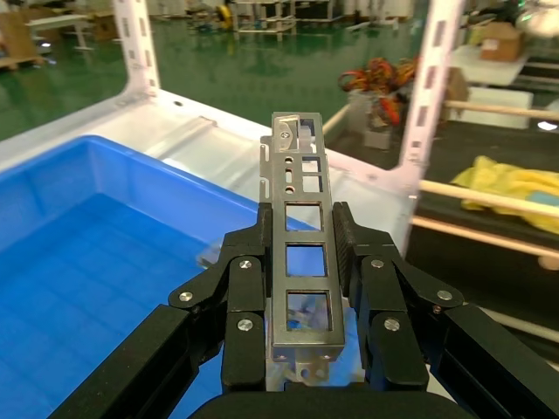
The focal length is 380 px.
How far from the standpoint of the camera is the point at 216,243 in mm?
397

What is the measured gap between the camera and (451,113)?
5.002ft

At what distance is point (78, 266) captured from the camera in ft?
1.203

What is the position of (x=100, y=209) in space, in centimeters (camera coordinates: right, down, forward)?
(-20.4, 0.1, 43.1)

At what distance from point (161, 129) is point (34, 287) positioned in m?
0.328

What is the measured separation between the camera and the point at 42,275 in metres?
0.353

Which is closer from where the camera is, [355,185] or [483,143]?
[355,185]

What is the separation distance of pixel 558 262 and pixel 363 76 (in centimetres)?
95.8

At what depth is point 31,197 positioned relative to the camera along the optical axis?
38.1 cm

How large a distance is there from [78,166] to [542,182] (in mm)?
1127

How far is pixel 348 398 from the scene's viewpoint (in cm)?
7.0

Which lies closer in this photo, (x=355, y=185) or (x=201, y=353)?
(x=201, y=353)

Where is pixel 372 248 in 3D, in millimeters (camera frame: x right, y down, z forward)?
(32, 13, 131)

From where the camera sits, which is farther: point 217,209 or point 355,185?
point 355,185

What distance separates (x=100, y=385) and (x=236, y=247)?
64mm

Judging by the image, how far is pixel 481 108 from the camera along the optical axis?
4.783 feet

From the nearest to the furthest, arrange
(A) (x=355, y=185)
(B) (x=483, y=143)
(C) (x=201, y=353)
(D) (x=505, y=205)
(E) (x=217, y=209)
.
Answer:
(C) (x=201, y=353) → (E) (x=217, y=209) → (A) (x=355, y=185) → (D) (x=505, y=205) → (B) (x=483, y=143)

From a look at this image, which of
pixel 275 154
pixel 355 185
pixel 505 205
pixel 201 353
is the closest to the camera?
pixel 201 353

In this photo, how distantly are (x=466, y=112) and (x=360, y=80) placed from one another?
0.537m

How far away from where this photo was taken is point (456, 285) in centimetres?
126.5

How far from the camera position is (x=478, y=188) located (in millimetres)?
1032

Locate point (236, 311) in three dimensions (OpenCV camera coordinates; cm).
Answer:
(-1.1, 2.7, 10.0)

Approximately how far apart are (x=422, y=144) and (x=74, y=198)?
0.432 meters
